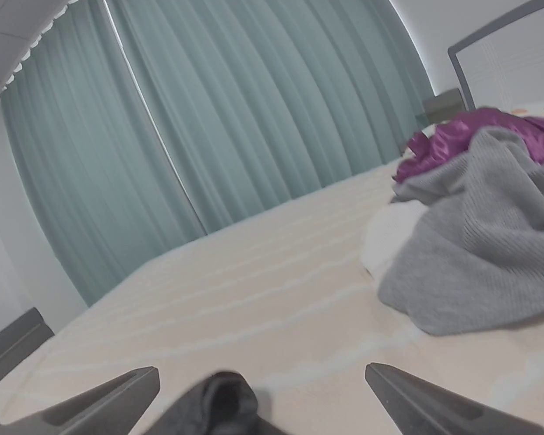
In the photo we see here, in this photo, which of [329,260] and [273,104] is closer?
[329,260]

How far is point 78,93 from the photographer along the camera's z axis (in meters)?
1.296

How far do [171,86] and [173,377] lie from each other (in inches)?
62.41

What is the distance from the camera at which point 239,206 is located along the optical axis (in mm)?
1452

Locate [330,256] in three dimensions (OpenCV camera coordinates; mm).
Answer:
(84, 54, 318)

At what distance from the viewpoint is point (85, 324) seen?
476mm

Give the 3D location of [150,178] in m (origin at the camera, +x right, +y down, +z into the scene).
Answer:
(-0.820, -0.291, 1.442)

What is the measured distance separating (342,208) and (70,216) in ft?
7.045

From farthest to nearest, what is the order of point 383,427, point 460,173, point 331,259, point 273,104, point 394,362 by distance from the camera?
point 273,104 > point 331,259 > point 460,173 > point 394,362 > point 383,427

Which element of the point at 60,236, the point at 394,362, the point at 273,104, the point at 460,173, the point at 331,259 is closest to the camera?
the point at 394,362

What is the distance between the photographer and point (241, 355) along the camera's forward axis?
186mm

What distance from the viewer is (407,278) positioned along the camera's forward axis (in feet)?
0.549

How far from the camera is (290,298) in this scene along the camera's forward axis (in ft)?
0.823

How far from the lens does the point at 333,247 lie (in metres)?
0.343

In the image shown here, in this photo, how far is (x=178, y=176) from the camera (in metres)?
1.428

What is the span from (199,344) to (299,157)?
126.4 centimetres

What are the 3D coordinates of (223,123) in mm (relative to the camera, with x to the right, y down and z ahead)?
(-284, -575, 1334)

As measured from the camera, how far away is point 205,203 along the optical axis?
1.459m

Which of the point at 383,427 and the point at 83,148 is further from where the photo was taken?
the point at 83,148

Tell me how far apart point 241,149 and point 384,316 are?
4.349 feet

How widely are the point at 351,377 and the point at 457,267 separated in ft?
0.364

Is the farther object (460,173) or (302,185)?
(302,185)

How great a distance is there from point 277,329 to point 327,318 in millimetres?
51
